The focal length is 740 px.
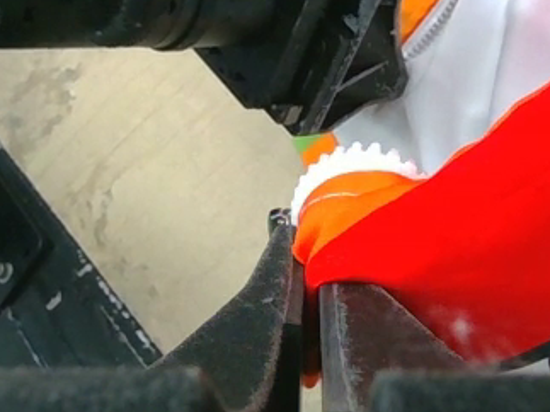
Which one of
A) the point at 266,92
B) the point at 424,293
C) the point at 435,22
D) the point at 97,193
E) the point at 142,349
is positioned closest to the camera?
the point at 424,293

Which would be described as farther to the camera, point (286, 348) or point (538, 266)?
point (538, 266)

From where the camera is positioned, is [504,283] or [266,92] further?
[266,92]

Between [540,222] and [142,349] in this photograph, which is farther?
[142,349]

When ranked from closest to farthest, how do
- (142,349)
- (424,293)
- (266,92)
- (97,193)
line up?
(424,293)
(266,92)
(142,349)
(97,193)

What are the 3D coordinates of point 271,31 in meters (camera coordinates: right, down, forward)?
(-0.001, -0.066, 0.275)

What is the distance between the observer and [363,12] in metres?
0.273

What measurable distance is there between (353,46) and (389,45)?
0.044 metres

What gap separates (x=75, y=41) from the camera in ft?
0.756

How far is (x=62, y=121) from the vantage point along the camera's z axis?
55.3 cm

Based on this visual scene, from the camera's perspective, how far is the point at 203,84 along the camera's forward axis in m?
0.469

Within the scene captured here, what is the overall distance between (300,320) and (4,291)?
44.1 cm

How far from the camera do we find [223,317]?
0.322 feet

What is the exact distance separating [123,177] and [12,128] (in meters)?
0.158

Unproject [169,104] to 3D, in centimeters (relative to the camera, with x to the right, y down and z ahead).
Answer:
(-6.8, -6.6, 48.1)

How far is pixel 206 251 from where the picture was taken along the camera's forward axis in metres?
0.417

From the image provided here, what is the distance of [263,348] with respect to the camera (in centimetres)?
8.5

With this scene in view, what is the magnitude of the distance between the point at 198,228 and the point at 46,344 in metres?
0.126

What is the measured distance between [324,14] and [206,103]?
0.195m

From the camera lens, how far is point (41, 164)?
21.61 inches

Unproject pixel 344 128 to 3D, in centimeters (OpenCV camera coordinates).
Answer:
(3.7, -4.1, 38.3)

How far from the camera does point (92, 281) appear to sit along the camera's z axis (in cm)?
46.3
